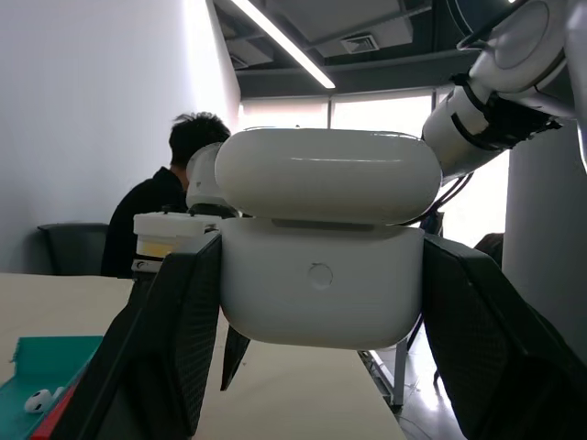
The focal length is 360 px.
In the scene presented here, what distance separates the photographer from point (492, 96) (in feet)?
0.967

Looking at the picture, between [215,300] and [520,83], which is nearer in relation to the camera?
[215,300]

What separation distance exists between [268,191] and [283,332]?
0.116 ft

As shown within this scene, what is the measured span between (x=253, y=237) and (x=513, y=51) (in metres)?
0.283

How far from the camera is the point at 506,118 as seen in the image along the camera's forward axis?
296 mm

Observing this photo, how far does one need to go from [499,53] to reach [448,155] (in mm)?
102

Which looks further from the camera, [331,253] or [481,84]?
[481,84]

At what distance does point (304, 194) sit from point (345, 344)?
0.038 m

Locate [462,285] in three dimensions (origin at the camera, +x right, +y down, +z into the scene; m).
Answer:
(0.035, 0.013, 0.073)

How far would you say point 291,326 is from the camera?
88mm

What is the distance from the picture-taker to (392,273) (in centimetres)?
8.5

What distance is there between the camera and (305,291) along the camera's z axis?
0.286 ft

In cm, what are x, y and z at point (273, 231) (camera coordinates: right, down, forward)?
(-0.4, 0.3, 9.0)

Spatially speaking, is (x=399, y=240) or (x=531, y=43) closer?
(x=399, y=240)

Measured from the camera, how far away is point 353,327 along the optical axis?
8.6cm

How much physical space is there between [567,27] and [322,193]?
0.262 meters

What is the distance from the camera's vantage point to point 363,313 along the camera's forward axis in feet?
0.280

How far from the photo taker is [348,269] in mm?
86

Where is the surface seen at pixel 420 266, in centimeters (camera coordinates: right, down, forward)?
(3.3, 1.1, 9.0)

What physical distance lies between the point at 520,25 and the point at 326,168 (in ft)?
0.907

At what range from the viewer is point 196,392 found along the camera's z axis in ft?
0.237
